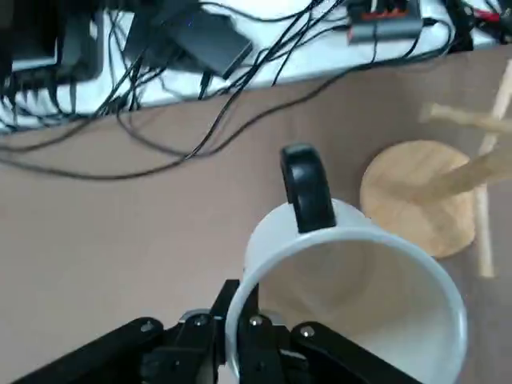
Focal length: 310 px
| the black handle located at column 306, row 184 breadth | 17 mm |
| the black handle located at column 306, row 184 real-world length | 36 mm |
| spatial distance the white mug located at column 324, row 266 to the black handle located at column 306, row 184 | 96 mm |
